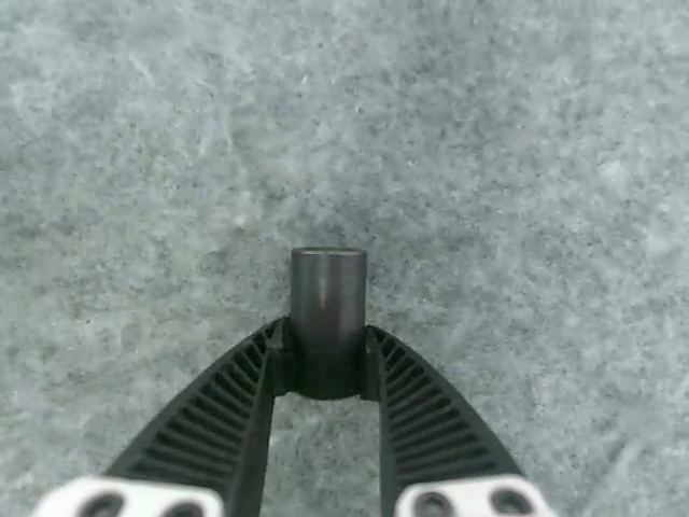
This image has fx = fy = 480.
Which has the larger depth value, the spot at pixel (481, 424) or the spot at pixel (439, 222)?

The spot at pixel (439, 222)

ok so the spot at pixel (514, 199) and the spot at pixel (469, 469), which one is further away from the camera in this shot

The spot at pixel (514, 199)

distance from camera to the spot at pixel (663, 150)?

15.1 cm

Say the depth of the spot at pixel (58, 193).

14.4 cm

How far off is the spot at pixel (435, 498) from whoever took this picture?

7.4 cm

